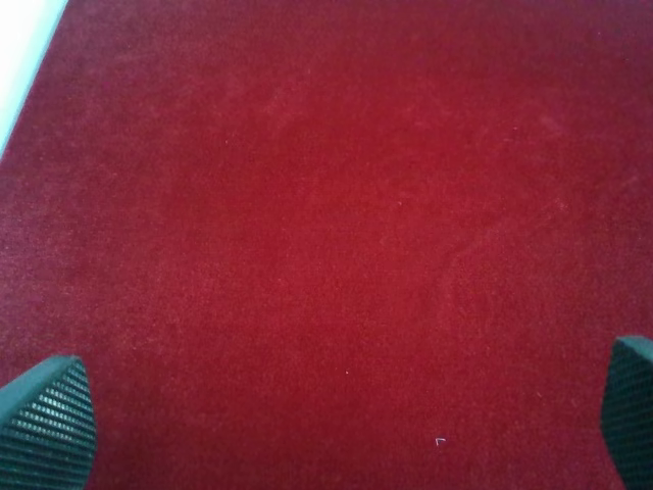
Q: The spot at pixel (325, 205) from the spot at pixel (218, 76), distance in centimeters?
A: 16.1cm
Q: Okay, the spot at pixel (449, 180) versus the spot at pixel (301, 334): which one's closer to the camera?
A: The spot at pixel (301, 334)
Q: What distance separates the spot at pixel (465, 298) from the camera in centimeters?
A: 40.4cm
Q: Using depth, how far is the spot at pixel (81, 263) from the spot at pixel (465, 298) in centimeters?
A: 25.6cm
Q: Tell me the distance between the camera and the spot at pixel (218, 76). Answer in centimeters.
A: 51.9cm
